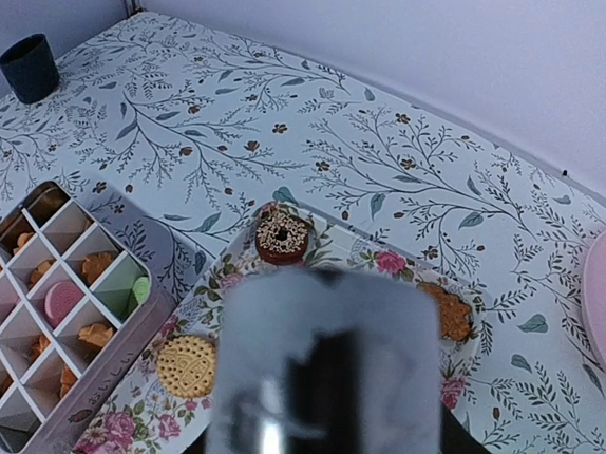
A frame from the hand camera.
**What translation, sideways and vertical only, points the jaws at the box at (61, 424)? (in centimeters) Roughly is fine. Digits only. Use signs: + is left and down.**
18, 12

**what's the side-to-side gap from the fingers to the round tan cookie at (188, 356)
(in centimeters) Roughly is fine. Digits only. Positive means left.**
10

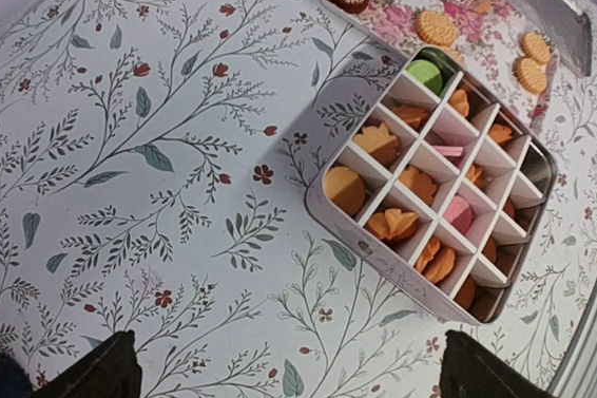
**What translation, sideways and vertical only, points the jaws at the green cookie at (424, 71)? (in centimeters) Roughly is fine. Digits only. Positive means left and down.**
-12, -4

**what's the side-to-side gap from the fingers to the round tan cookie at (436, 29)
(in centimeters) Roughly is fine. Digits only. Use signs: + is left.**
-16

